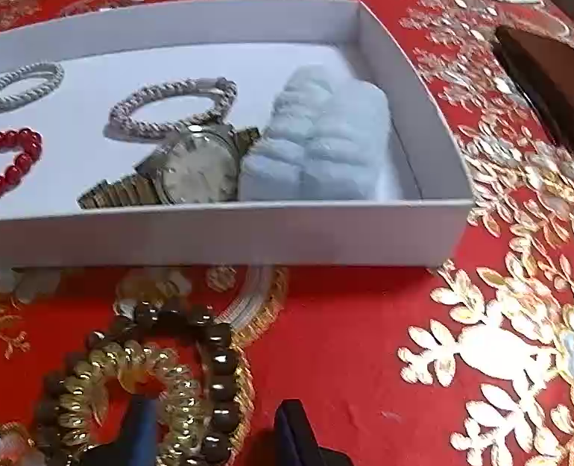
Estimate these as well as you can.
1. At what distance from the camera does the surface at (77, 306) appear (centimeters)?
15 centimeters
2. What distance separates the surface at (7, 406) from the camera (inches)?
5 inches
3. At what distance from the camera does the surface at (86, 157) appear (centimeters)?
21 centimeters
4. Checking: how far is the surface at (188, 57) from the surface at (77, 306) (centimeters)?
20 centimeters
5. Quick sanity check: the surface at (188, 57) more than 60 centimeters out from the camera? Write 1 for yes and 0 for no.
0
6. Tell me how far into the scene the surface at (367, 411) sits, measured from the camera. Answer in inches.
5 inches
